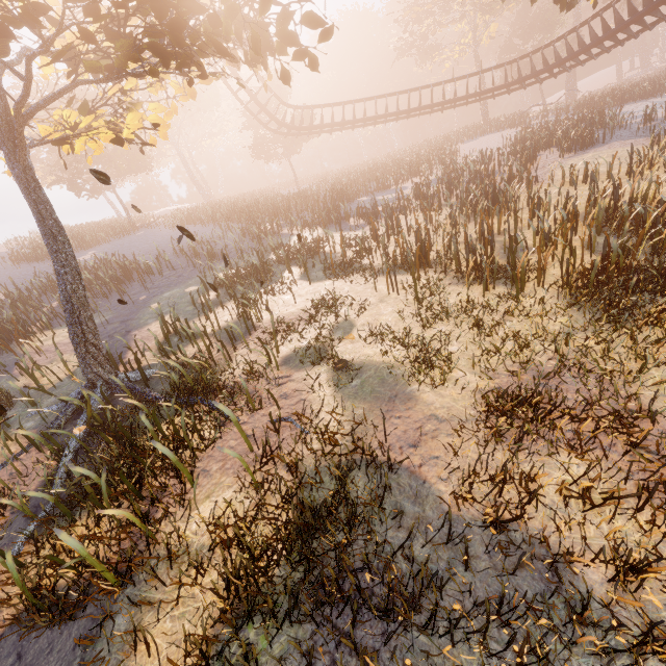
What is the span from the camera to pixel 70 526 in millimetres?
5059

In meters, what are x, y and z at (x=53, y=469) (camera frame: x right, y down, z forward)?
(-5.47, 2.68, 6.52)

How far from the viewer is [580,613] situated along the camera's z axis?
2.82m

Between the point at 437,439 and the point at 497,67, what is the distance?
3114 cm

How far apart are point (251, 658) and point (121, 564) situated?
2.40m

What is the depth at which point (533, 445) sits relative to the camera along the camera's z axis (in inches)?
177

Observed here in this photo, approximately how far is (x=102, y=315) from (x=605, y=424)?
48.5ft

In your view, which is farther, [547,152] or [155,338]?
[547,152]

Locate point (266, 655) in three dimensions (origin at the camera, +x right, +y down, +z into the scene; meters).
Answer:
(-0.65, 3.18, 3.28)

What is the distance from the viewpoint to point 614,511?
341 cm

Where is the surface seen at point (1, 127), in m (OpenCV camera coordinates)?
(-6.02, -3.73, 6.05)

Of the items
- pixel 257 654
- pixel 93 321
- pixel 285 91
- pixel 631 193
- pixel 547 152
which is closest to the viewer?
pixel 257 654

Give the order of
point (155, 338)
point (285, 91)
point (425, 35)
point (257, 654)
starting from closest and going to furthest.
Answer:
point (257, 654), point (155, 338), point (285, 91), point (425, 35)

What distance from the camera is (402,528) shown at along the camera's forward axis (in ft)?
13.1

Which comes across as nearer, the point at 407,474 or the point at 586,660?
the point at 586,660

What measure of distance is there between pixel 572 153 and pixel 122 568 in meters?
25.3

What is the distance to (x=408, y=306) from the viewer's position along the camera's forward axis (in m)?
8.85

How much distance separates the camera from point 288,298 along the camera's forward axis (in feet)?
37.5

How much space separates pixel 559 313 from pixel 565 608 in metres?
5.57

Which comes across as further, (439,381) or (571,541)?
(439,381)

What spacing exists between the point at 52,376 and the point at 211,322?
4953 millimetres

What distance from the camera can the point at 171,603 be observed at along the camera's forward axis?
386 centimetres

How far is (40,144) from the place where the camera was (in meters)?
7.42
